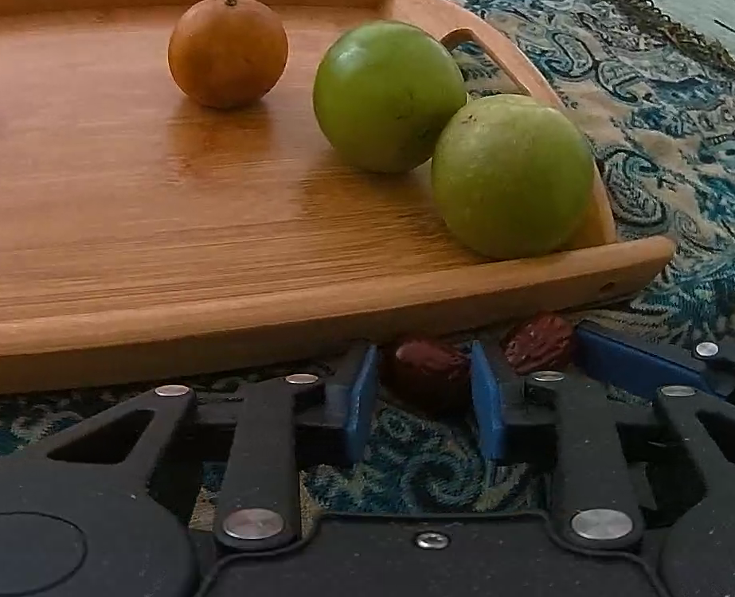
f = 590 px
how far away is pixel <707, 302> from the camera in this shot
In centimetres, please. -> 20.0 centimetres
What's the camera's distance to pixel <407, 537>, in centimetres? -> 6.4 centimetres
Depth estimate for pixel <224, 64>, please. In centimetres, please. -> 22.1 centimetres
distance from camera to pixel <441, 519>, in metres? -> 0.066 metres
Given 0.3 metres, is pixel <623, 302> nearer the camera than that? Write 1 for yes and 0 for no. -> 1
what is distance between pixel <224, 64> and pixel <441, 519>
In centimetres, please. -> 20.5 centimetres
